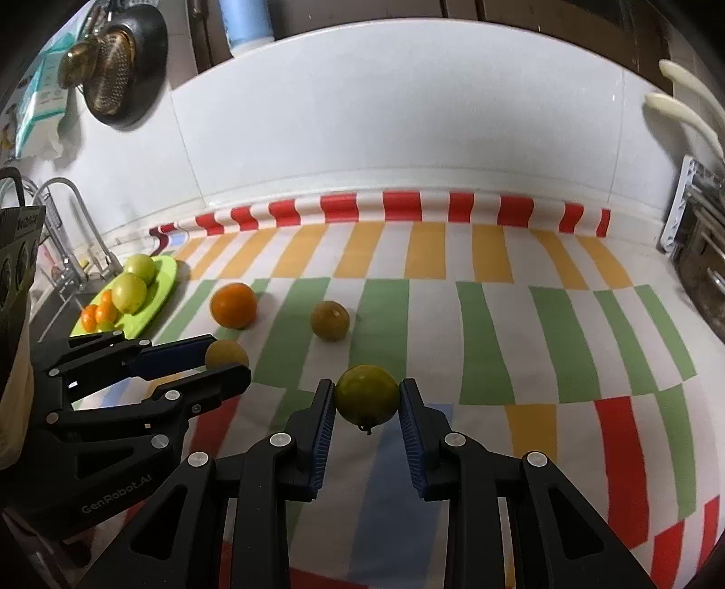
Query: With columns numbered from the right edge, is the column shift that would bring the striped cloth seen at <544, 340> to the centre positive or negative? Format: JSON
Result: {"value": "positive"}
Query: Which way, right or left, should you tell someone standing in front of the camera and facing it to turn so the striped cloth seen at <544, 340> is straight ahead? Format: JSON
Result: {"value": "left"}
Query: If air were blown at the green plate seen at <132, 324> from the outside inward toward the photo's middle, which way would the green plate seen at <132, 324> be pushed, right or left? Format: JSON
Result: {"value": "right"}
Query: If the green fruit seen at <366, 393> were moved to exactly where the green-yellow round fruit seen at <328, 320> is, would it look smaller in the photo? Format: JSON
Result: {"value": "yes"}
